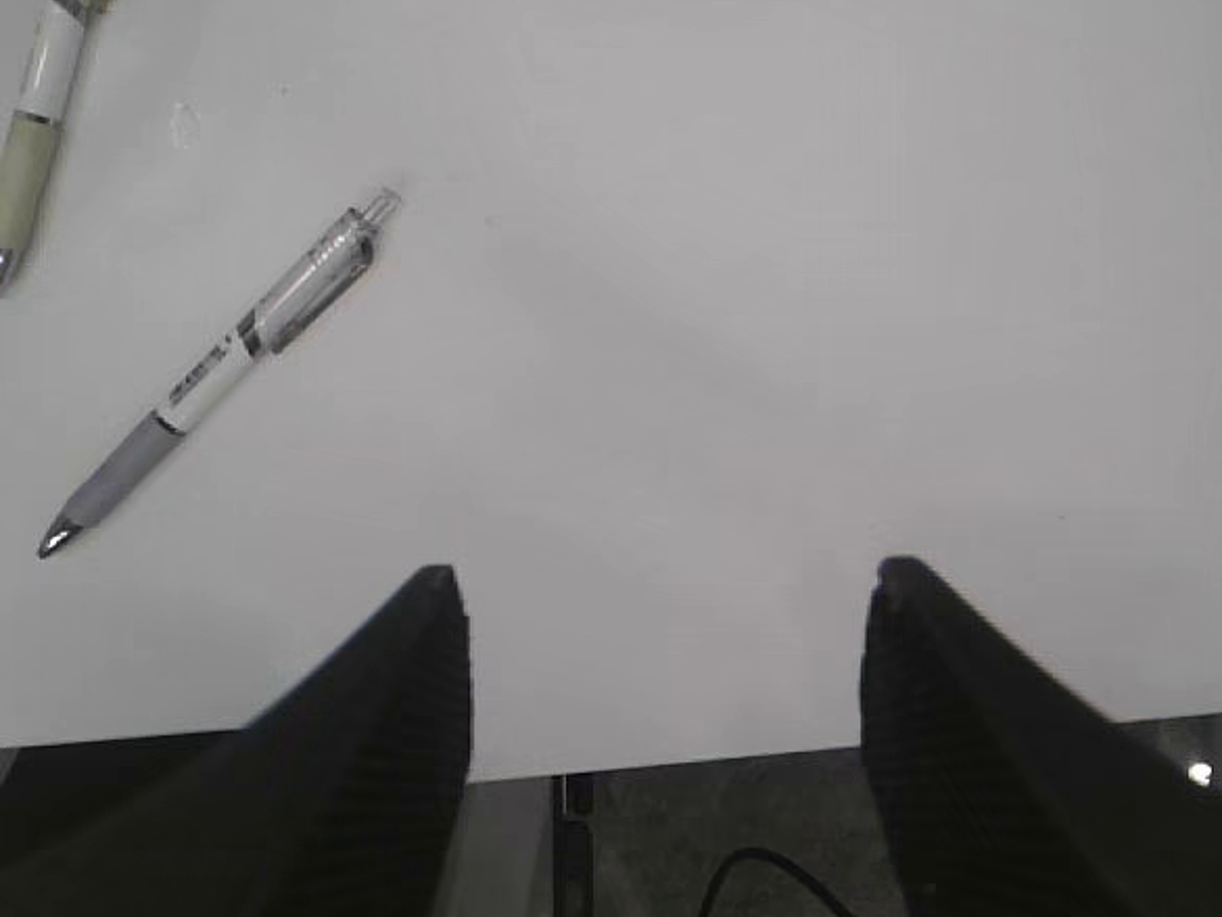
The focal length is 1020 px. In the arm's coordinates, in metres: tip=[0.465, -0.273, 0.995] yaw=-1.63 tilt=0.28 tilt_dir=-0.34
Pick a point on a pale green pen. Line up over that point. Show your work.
Pale green pen: pixel (53, 61)
Going straight down, the gripper lands at: (598, 354)
Error right in the picture ≈ -0.155 m
Error up in the picture ≈ 0.088 m
Picture right, in the arm's axes = (cos(yaw), sin(yaw)) = (cos(-1.63), sin(-1.63)) = (-0.059, -0.998)
Picture up, in the arm's axes = (-sin(yaw), cos(yaw)) = (0.998, -0.059)
Move = error right * picture right + error up * picture up = -0.155 * (-0.059, -0.998) + 0.088 * (0.998, -0.059) = (0.097, 0.149) m
Target = tip + move = (0.465, -0.273) + (0.097, 0.149) = (0.562, -0.124) m
Distance to move = sqrt(0.097^2 + 0.149^2) = 0.178 m
Lined up already (within 0.02 m)? 0.178 >= 0.02, so no
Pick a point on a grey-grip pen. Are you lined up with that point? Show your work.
Grey-grip pen: pixel (220, 370)
Going straight down, the gripper lands at: (598, 354)
Error right in the picture ≈ -0.113 m
Error up in the picture ≈ -0.002 m
Picture right, in the arm's axes = (cos(yaw), sin(yaw)) = (cos(-1.63), sin(-1.63)) = (-0.059, -0.998)
Picture up, in the arm's axes = (-sin(yaw), cos(yaw)) = (0.998, -0.059)
Move = error right * picture right + error up * picture up = -0.113 * (-0.059, -0.998) + (-0.002) * (0.998, -0.059) = (0.005, 0.113) m
Target = tip + move = (0.465, -0.273) + (0.005, 0.113) = (0.470, -0.160) m
Distance to move = sqrt(0.005^2 + 0.113^2) = 0.113 m
Lined up (within 0.02 m)? 0.113 >= 0.02, so no
